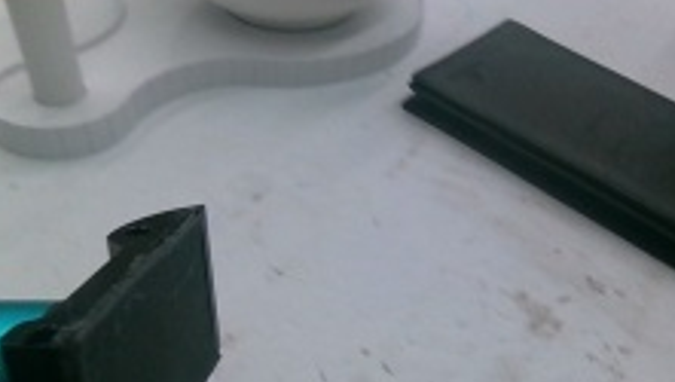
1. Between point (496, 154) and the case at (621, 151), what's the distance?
Best guess: 55 mm.
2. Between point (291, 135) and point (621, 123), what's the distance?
Best guess: 153 mm.
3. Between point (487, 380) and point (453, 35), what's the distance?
Best guess: 238 mm.
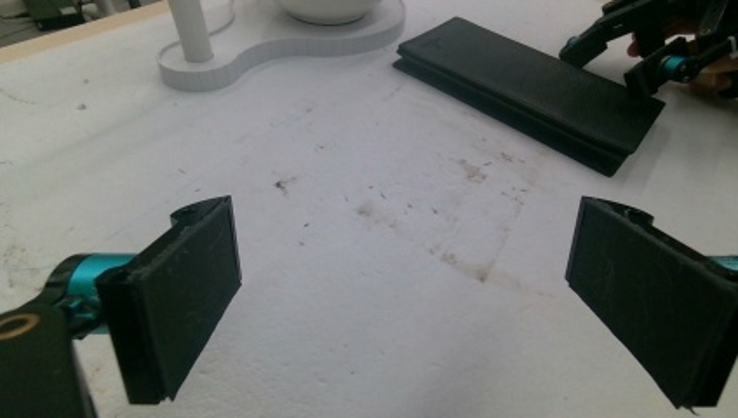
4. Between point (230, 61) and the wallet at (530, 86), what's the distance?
Best guess: 221 mm.
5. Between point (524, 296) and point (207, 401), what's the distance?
Best guess: 142 mm.
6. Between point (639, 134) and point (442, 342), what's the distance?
Best guess: 198 mm.
